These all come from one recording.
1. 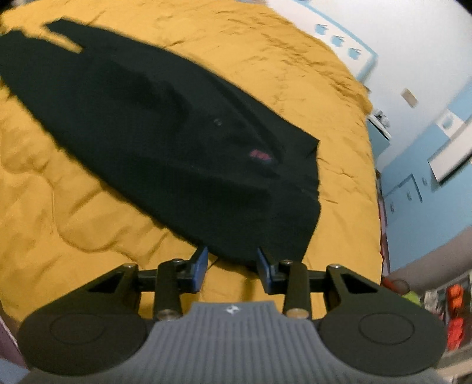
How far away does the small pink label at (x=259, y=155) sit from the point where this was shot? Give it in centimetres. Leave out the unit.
30
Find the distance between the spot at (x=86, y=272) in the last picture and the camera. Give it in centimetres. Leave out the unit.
13
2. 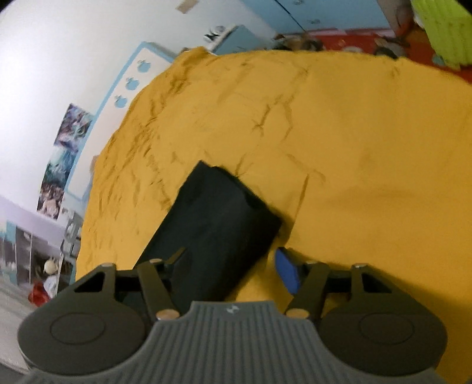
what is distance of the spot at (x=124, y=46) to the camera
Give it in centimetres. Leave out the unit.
129
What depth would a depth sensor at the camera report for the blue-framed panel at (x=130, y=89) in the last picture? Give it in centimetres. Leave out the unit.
148
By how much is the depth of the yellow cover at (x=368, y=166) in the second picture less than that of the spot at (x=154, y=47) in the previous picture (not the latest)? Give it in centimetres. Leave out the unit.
29
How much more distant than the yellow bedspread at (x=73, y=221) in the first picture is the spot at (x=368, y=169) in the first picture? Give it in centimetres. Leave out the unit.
41
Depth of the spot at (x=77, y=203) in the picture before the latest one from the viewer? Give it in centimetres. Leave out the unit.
15
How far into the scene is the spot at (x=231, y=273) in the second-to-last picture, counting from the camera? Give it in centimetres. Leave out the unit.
20
